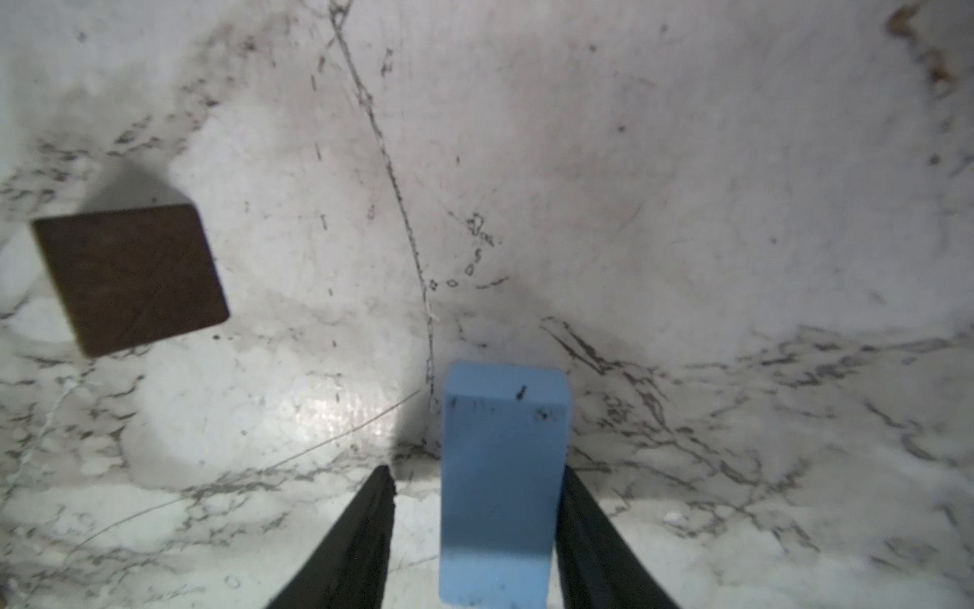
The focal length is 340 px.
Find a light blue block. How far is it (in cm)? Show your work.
Position in the image: (505, 404)
Opposite edges: (442, 482), (559, 492)
Size in the image = √((559 − 442)² + (492 − 482)²) = 117 px
True size ≈ 2.7 cm
Distance = focal length × true size ÷ size in the image = 340 × 2.7 ÷ 117 = 7.8 cm
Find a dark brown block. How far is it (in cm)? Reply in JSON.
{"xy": [130, 263], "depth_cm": 7.8}
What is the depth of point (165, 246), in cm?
8.2
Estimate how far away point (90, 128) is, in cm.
8.3
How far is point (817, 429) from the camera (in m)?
0.085
